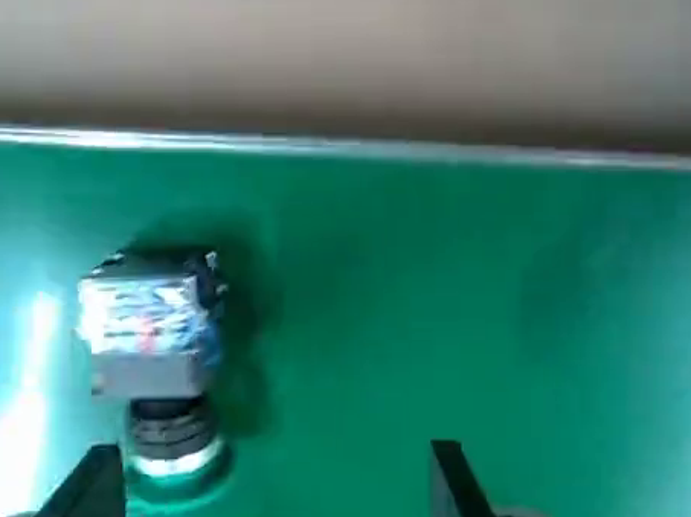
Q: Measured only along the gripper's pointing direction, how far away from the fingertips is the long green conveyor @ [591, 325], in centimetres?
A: 4.3 centimetres.
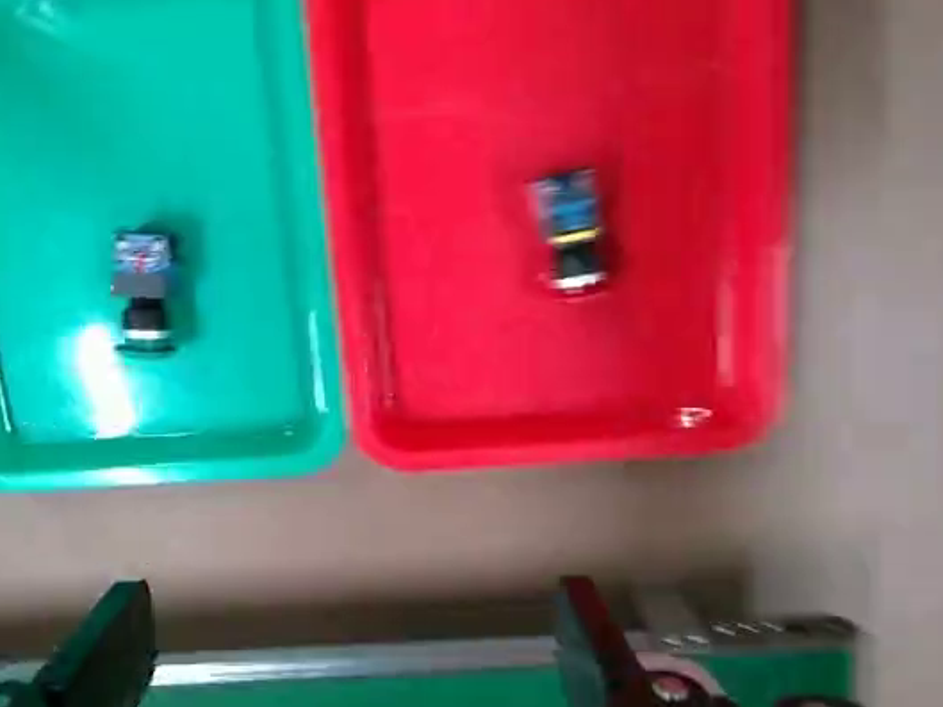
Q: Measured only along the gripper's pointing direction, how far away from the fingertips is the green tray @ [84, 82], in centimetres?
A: 29.2 centimetres.
